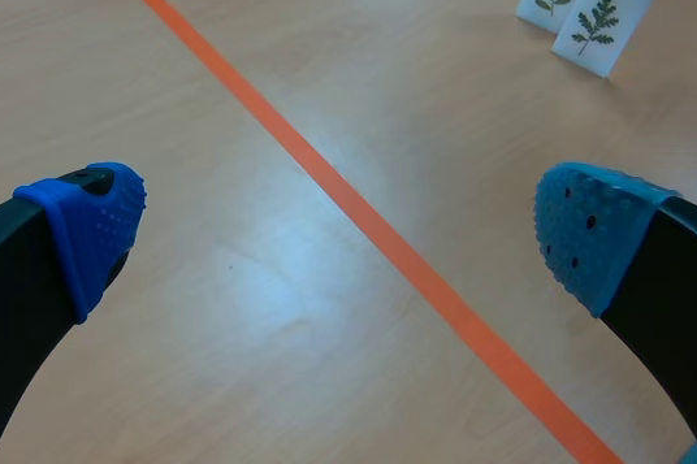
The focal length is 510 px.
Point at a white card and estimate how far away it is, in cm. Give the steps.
Pixel: (611, 5)
Endpoints: (575, 4), (632, 33)
Span in pixels = √((632 − 575)² + (33 − 4)²) = 64 px
True span ≈ 5.3 cm
Distance from the camera = focal length × true span / span in pixels = 510 × 5.3 / 64 = 42.2 cm
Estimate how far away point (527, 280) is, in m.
0.335
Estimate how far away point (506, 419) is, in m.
0.280
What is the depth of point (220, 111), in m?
0.426
